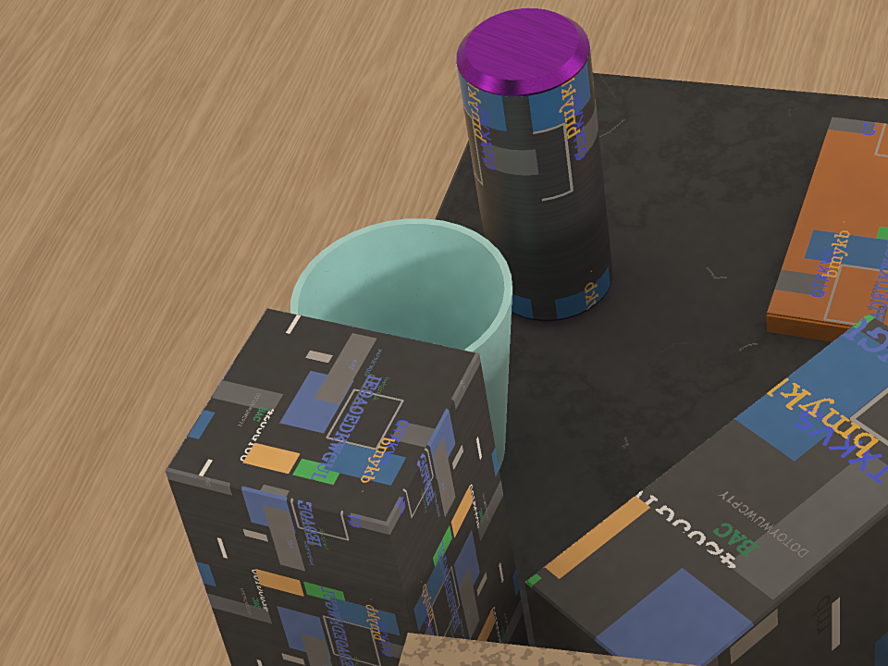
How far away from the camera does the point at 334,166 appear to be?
2335 mm

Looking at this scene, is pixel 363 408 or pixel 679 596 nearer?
pixel 363 408

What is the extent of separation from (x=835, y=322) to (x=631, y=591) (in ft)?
0.780

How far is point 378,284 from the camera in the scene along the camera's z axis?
86.1 cm

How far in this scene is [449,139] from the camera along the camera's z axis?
92.23 inches

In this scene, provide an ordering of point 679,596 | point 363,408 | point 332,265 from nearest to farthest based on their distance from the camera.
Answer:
point 363,408
point 679,596
point 332,265

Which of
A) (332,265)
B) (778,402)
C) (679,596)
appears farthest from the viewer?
(332,265)

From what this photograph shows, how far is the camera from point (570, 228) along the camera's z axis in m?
0.886

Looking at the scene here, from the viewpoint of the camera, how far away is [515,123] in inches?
33.18

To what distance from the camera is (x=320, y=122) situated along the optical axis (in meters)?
2.390

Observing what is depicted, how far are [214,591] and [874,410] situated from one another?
0.766 ft

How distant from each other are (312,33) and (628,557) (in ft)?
6.109

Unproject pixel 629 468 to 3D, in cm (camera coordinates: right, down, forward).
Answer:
(7.5, 5.4, 86.4)

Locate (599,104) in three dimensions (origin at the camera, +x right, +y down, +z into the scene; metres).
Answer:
(0.074, -0.109, 1.023)

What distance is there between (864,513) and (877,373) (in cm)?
6.3

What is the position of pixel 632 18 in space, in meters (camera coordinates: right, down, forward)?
(0.214, -0.357, 2.447)

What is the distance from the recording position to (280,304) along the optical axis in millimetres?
2196

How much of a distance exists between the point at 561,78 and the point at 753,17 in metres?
1.637

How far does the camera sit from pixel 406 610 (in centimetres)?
63.9

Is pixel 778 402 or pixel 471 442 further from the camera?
pixel 778 402

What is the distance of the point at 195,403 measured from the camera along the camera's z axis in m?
2.115

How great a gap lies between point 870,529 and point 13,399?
1.558 meters
